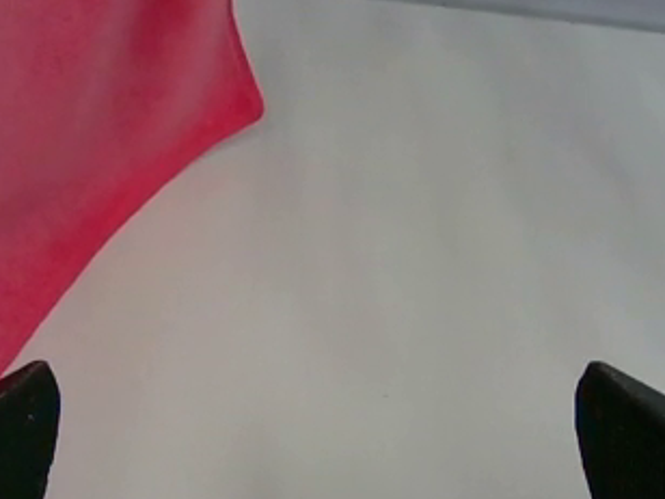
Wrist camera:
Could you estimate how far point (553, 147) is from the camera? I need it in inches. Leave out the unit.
22.7

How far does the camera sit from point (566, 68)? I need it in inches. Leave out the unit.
25.1

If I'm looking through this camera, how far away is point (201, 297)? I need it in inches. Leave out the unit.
17.6

